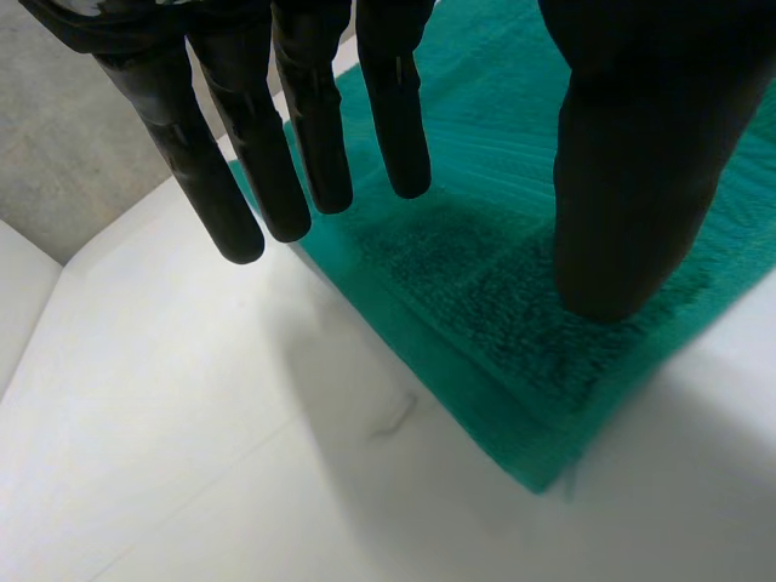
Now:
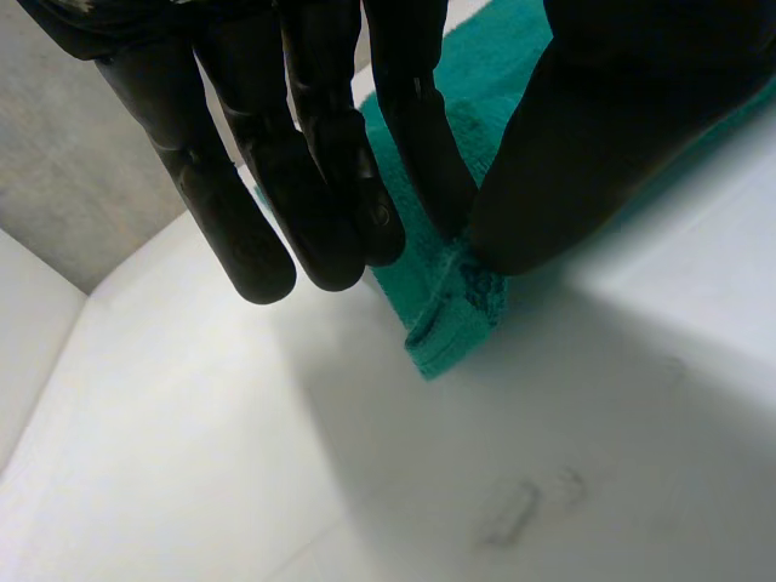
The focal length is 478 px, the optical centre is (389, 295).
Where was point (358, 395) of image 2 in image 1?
[300, 341]
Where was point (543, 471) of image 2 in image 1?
[421, 385]
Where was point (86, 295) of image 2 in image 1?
[61, 265]
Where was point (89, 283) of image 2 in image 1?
[63, 254]
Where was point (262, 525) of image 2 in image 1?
[220, 440]
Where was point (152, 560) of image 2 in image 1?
[131, 474]
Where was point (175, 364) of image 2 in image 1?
[149, 324]
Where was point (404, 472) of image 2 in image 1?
[328, 393]
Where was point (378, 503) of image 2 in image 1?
[307, 416]
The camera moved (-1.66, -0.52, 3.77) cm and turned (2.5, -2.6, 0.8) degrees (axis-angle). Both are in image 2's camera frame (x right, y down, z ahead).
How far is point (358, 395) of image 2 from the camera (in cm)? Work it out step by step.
In image 1: (300, 341)
Lens distortion: small
Corrected for the turn = (300, 341) rotated by (-2.5, 2.6, -0.8) degrees = (323, 363)
Parallax in x = 323 - 358 = -35 px
Pixels from centre = 323 - 389 = -66 px
Depth = (focal length × move right - pixels from centre × move ahead) / parallax = (478 × (-1.66) - (-66) × 3.77) / (-35) = (-793.48 - (-248.82)) / (-35) = -544.66 / (-35) = 15.6 cm
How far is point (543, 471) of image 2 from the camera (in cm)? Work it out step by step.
In image 1: (421, 385)
Lens distortion: small
Corrected for the turn = (421, 385) rotated by (-2.5, 2.6, -0.8) degrees = (445, 407)
Parallax in x = 445 - 543 = -98 px
Pixels from centre = 445 - 389 = 56 px
Depth = (focal length × move right - pixels from centre × move ahead) / parallax = (478 × (-1.66) - 56 × 3.77) / (-98) = (-793.48 - 211.12) / (-98) = -1004.6 / (-98) = 10.3 cm
